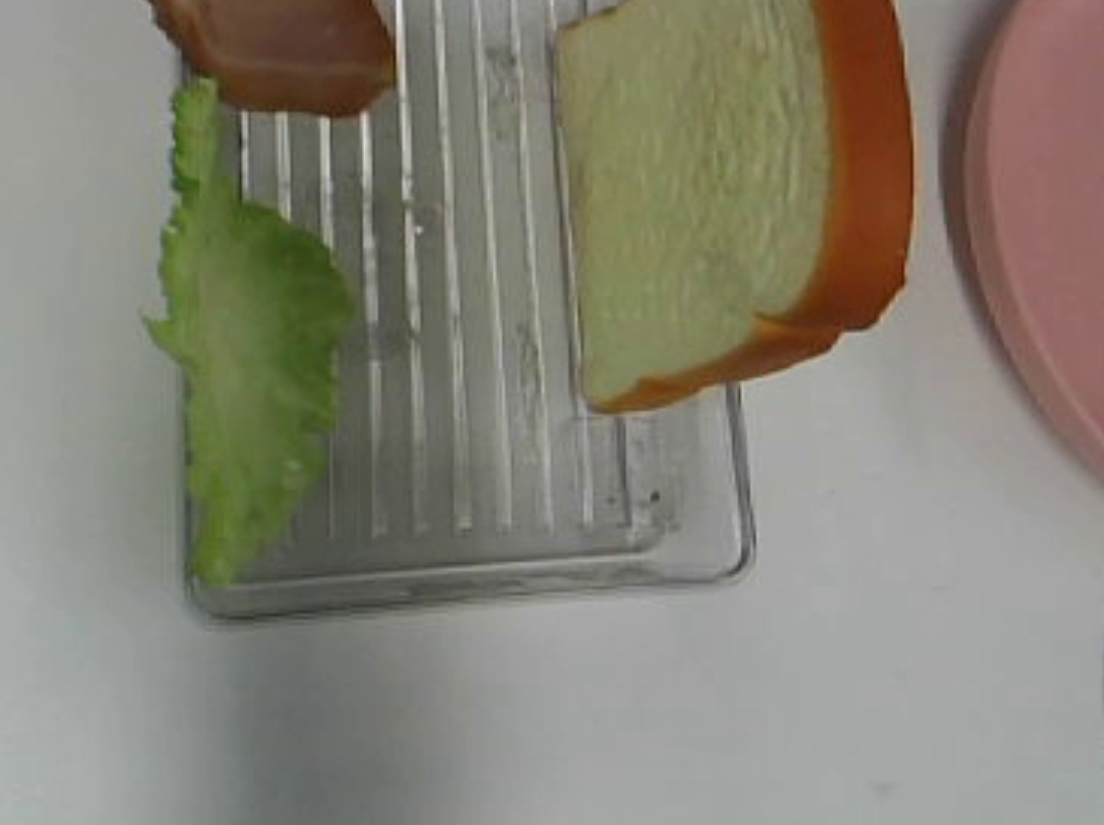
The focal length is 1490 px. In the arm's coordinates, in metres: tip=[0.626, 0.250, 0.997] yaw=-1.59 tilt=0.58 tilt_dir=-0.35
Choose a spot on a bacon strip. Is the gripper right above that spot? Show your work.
Bacon strip: at (282, 22)
Spot straight below the gripper: (269, 518)
Offset right in the picture ≈ -0.001 m
Offset up in the picture ≈ 0.132 m
Picture right, in the arm's axes = (cos(yaw), sin(yaw)) = (cos(-1.59), sin(-1.59)) = (-0.019, -1.000)
Picture up, in the arm's axes = (-sin(yaw), cos(yaw)) = (1.000, -0.019)
Move = offset right × picture right + offset up × picture up = -0.001 × (-0.019, -1.000) + 0.132 × (1.000, -0.019) = (0.132, -0.002) m
Target = tip + move = (0.626, 0.250) + (0.132, -0.002) = (0.758, 0.248) m
Length of the move = √(0.132² + (-0.002)²) = 0.132 m
Lined up (within 0.02 m)? 0.132 ≥ 0.02, so no
